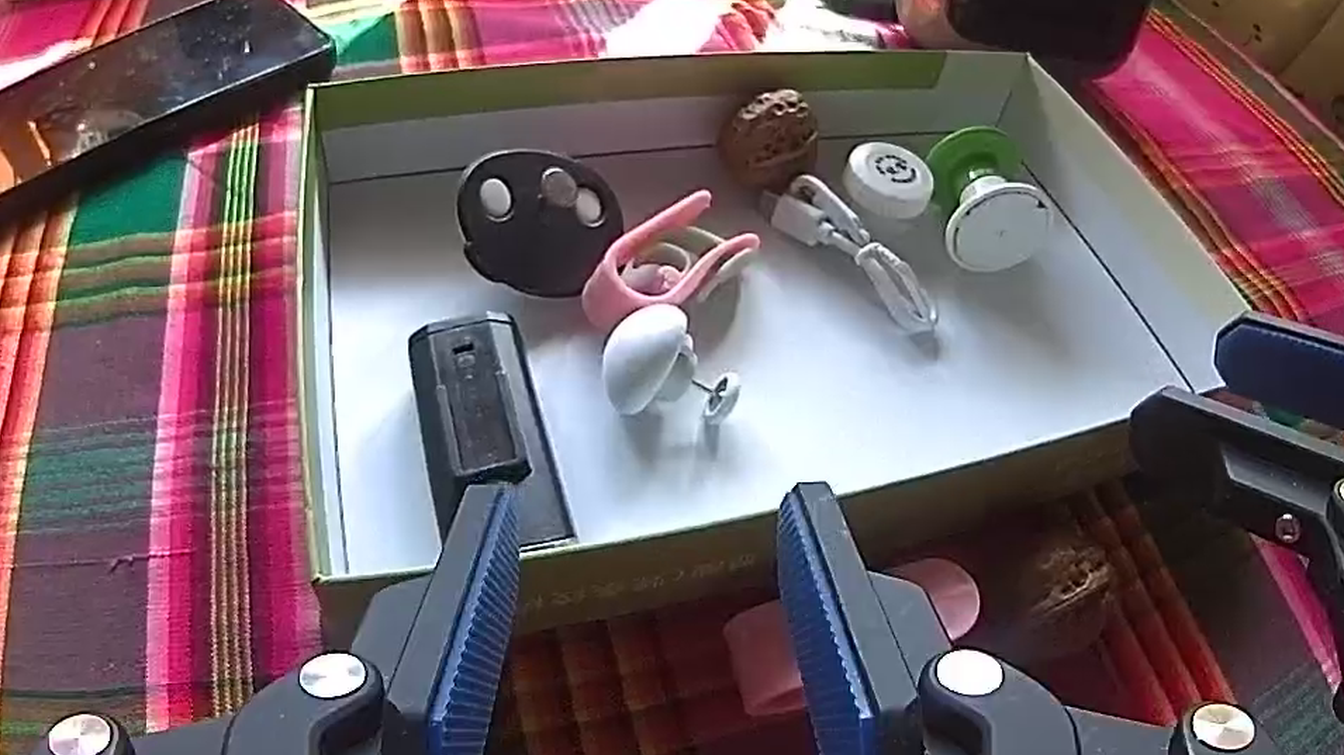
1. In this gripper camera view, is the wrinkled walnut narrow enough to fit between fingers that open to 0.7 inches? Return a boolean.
False
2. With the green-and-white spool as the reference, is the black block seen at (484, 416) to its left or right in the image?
Left.
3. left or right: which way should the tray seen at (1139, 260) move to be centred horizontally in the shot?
Left.
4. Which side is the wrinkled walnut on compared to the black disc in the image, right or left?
Right.
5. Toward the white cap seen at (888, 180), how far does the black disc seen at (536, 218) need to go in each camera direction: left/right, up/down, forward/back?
3.9 inches right, 0.5 inches up, 1.1 inches forward.
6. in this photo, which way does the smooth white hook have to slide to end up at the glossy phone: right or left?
Left.
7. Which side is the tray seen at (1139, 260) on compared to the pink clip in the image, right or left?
Right.
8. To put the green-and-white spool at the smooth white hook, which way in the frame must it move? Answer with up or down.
Down.
